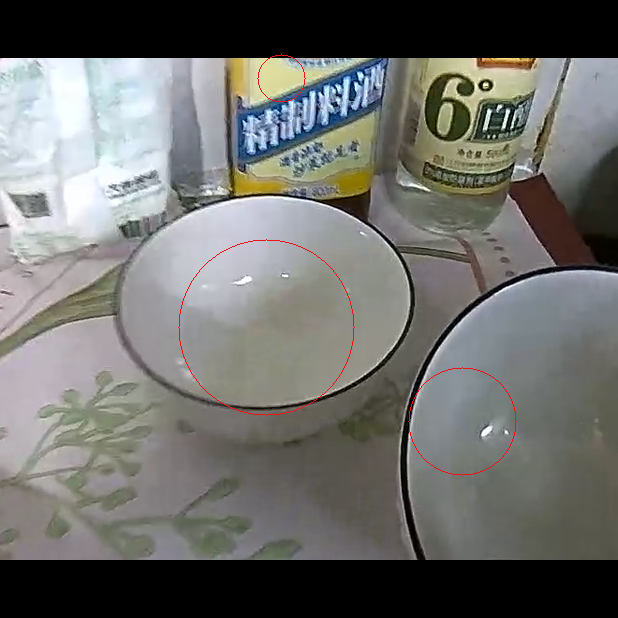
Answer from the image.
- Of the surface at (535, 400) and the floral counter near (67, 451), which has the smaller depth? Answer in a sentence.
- That's the surface at (535, 400).
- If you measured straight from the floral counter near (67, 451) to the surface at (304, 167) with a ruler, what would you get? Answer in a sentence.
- It's about 17.5 centimeters.
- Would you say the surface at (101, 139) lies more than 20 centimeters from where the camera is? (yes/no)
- yes
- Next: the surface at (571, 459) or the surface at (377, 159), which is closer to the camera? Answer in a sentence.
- The surface at (571, 459) is nearer.
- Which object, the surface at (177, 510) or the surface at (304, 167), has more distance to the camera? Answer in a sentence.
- My answer is the surface at (304, 167).
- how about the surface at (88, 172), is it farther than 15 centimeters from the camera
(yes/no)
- yes
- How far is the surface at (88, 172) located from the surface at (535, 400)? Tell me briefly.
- Around 24.9 centimeters, point to point.
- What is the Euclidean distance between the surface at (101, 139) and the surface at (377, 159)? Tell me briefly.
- Around 15.4 centimeters, point to point.
